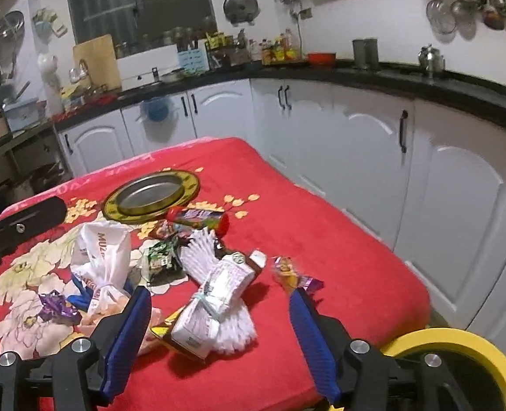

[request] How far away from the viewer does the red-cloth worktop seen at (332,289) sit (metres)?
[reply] approximately 0.269 m
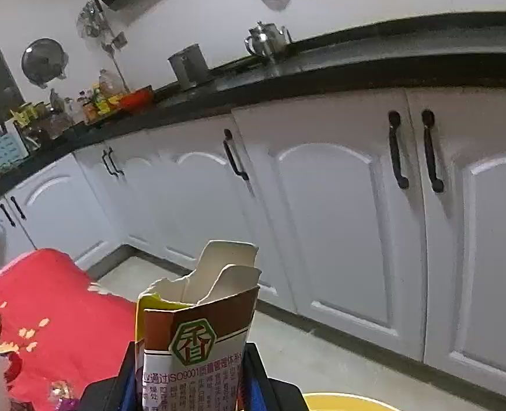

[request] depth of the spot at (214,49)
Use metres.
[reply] approximately 1.423 m
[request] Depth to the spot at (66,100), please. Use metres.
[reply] approximately 2.024 m
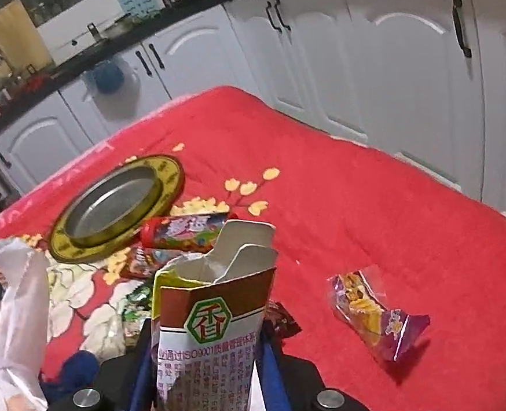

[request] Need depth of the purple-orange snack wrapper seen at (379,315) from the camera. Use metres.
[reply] approximately 0.183 m
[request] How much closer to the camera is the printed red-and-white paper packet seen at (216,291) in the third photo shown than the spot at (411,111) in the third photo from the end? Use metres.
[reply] 0.537 m
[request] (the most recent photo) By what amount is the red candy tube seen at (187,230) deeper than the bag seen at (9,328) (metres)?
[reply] approximately 0.143 m
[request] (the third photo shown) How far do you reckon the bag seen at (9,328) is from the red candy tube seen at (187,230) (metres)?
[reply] approximately 0.170 m
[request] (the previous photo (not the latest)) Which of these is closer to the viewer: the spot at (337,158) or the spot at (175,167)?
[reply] the spot at (337,158)
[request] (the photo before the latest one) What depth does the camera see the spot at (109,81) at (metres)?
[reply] approximately 1.833 m
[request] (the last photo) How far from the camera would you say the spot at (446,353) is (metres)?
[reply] approximately 0.169 m
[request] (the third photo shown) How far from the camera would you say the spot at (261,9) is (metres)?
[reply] approximately 1.208 m
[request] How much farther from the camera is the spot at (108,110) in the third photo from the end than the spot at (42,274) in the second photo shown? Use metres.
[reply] 0.783 m
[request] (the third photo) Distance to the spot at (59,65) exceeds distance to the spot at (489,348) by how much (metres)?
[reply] approximately 1.545 m
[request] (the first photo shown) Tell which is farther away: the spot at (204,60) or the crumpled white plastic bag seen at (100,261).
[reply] the spot at (204,60)
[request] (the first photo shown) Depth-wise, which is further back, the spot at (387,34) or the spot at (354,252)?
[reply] the spot at (387,34)
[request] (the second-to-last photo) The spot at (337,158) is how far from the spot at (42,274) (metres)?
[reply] approximately 0.587 m
